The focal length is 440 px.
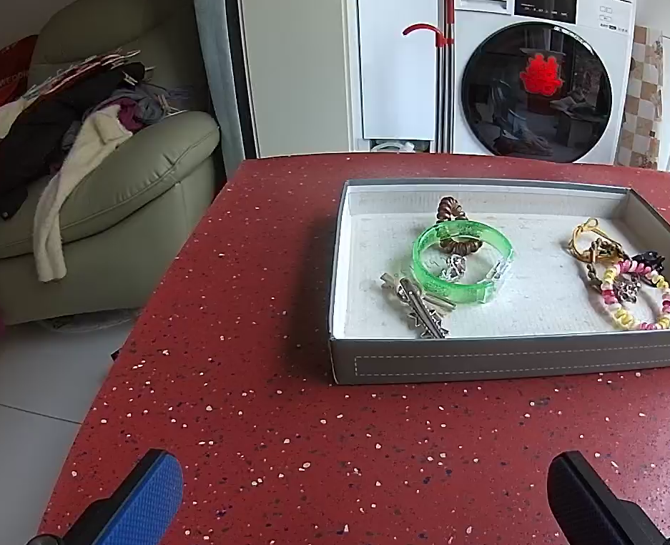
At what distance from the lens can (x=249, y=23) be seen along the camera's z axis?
0.97 m

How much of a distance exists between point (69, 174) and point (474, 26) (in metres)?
1.15

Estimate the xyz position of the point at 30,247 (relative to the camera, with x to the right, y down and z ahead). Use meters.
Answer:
(-0.759, -0.086, 0.911)

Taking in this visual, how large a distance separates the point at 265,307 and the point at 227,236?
123mm

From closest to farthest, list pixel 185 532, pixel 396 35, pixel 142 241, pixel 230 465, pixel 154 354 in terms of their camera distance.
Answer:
pixel 185 532
pixel 230 465
pixel 154 354
pixel 142 241
pixel 396 35

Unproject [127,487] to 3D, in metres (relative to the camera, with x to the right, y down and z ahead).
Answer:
(-0.048, 0.047, 0.083)

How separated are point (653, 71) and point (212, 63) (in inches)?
54.32

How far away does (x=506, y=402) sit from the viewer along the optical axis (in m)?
0.22

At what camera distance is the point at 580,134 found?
48.26 inches

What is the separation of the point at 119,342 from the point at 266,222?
0.90m

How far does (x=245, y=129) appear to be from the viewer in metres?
1.15

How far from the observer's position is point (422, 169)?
20.00 inches

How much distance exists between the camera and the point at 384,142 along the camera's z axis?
1431 mm

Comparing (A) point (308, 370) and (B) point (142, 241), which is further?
(B) point (142, 241)

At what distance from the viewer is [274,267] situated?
357 millimetres

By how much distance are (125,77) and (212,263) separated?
3.302 ft

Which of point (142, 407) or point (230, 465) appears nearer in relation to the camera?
point (230, 465)

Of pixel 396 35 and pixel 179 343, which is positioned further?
pixel 396 35

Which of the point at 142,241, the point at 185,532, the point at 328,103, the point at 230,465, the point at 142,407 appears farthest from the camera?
the point at 328,103

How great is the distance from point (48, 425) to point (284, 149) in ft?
3.12

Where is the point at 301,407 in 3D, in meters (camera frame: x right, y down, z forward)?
(-0.019, 0.074, 0.235)

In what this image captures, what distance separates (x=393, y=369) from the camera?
233 mm

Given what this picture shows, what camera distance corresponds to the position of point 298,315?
0.990 feet
